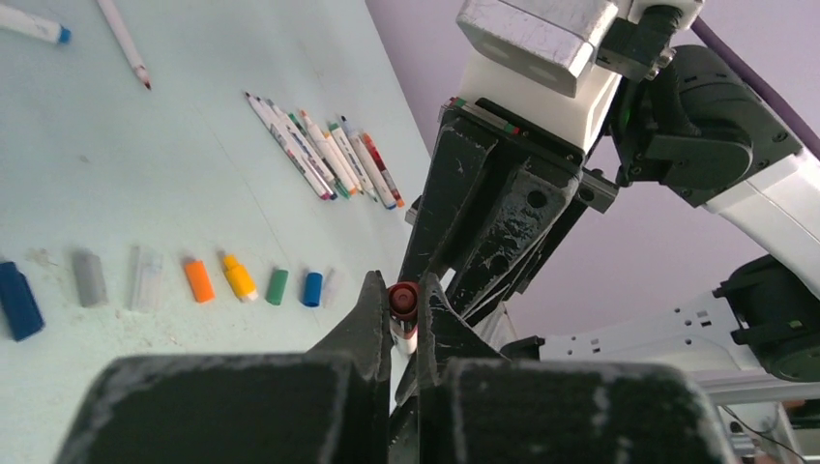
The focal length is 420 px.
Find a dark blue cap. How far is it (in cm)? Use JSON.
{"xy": [311, 299], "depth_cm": 39.2}
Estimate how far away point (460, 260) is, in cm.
19.2
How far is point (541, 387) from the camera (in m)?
0.033
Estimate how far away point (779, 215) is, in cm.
24.7
